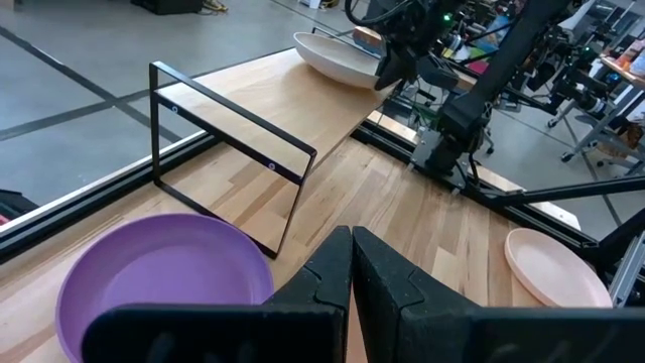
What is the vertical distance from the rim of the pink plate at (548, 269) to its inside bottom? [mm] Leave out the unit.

17

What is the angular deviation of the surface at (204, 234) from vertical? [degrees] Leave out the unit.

53

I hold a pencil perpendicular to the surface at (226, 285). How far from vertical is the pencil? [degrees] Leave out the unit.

5

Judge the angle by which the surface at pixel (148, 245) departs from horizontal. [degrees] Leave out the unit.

34

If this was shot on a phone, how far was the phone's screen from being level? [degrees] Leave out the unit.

53

